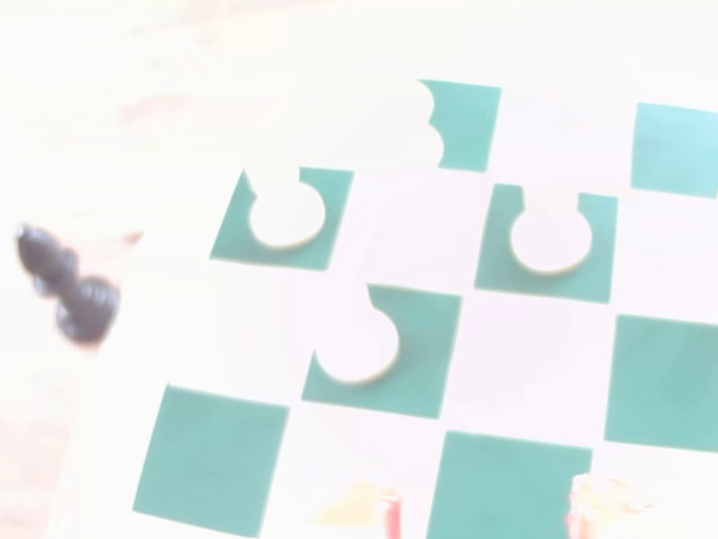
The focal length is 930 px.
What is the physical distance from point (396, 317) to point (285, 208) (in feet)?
0.14

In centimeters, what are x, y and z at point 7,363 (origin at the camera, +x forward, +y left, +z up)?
(25.3, 10.7, -2.6)

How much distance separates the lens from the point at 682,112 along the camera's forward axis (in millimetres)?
260

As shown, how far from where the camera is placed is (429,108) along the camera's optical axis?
0.908 ft

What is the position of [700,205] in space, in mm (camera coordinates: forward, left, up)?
(242, -93, 18)

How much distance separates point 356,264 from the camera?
0.25 metres

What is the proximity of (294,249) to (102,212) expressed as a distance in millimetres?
68

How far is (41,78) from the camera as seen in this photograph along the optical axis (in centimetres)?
32.0

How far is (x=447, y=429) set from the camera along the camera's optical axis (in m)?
0.22

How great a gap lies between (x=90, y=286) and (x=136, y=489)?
0.198ft

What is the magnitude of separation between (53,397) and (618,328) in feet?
0.51

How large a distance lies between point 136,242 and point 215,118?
0.05 m

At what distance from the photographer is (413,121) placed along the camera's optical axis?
27.4cm

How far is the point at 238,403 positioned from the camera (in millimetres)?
233

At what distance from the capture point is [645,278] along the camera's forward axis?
0.23 metres

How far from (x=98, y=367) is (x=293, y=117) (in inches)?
3.85

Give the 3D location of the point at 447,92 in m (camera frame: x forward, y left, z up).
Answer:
(0.279, -0.026, 0.055)

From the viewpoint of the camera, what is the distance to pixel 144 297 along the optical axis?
256 mm
